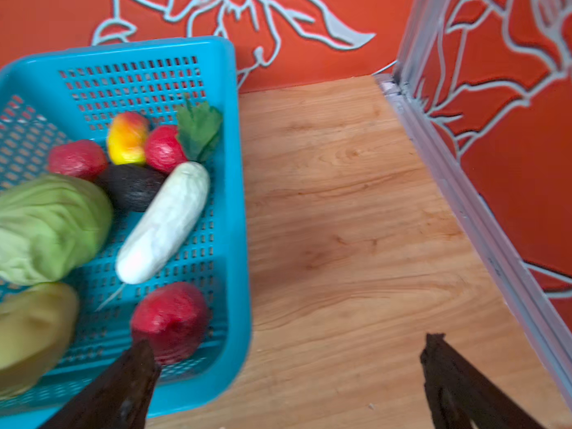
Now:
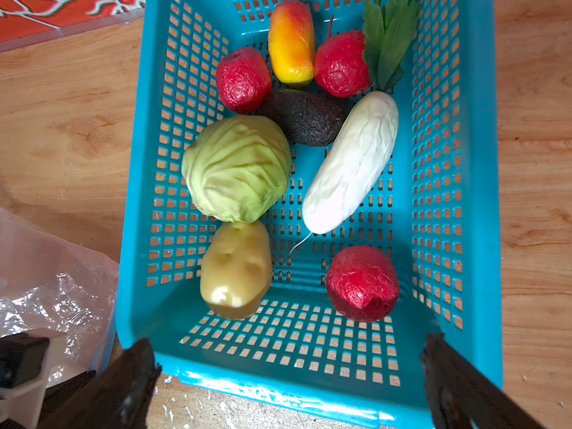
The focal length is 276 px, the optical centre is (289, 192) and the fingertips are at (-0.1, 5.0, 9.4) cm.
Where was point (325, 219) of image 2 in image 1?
[137, 262]
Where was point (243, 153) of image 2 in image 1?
[45, 195]
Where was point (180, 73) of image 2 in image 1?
[4, 150]
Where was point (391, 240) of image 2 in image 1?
[212, 284]
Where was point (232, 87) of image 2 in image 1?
[61, 162]
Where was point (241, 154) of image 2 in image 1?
[43, 195]
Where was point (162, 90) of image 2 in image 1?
out of view
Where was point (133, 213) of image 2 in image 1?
out of view
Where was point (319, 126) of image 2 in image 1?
[140, 187]
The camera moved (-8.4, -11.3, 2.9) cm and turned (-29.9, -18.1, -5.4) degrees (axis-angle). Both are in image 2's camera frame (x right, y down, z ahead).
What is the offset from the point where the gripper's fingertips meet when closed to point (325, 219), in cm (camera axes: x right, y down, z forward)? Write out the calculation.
Same point in image 1: (137, 262)
Lens distortion: small
Without the rotation = (137, 262) rotated by (29.9, 18.1, 5.4) degrees = (238, 104)
Disparity in y = 104 - 219 = -115 px
Pixels from centre = 104 - 192 = -88 px
Depth = (focal length * move down - pixels from centre * move ahead) / disparity = (276 * (-11.3) - (-88) * 2.9) / (-115) = (-3118.8 - (-255.2)) / (-115) = -2863.6 / (-115) = 24.9 cm
Right of the camera = (x - centre x) * depth / focal length = (325 - 289) * 24.9 / 276 = 3.2 cm
Down from the camera = (y - centre y) * depth / focal length = (219 - 192) * 24.9 / 276 = 2.4 cm
From the fingertips = (right, down, depth) - fingertips = (3.2, 2.4, 24.9) - (-0.1, 5.0, 9.4) = (3.3, -2.6, 15.5) cm
Would closing now pinch that exact spot? no
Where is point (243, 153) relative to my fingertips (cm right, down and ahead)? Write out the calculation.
Same point in image 1: (45, 195)
Lens distortion: small
Without the rotation = (45, 195) rotated by (29.9, 18.1, 5.4) degrees = (155, 33)
Disparity in y = 33 - 153 = -120 px
Pixels from centre = 33 - 192 = -159 px
Depth = (focal length * move down - pixels from centre * move ahead) / disparity = (276 * (-11.3) - (-159) * 2.9) / (-120) = (-3118.8 - (-461.1)) / (-120) = -2657.7 / (-120) = 22.1 cm
Right of the camera: about -3.7 cm
Down from the camera: about -2.9 cm
From the fingertips = (right, down, depth) - fingertips = (-3.7, -2.9, 22.1) - (-0.1, 5.0, 9.4) = (-3.6, -7.9, 12.7) cm
Would closing now pinch that exact spot? no
